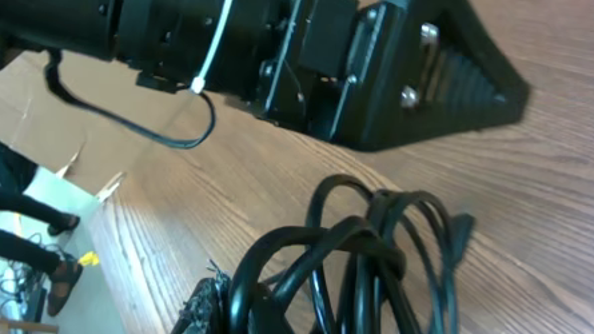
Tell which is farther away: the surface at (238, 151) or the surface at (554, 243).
The surface at (238, 151) is farther.

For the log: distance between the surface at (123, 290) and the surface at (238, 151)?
Roughly 301 millimetres in a straight line.

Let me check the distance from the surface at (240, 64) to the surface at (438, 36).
Somewhere around 70 millimetres.

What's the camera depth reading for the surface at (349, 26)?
Its depth is about 145 millimetres.

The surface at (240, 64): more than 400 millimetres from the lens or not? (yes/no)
no

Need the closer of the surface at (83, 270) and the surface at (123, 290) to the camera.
That would be the surface at (123, 290).

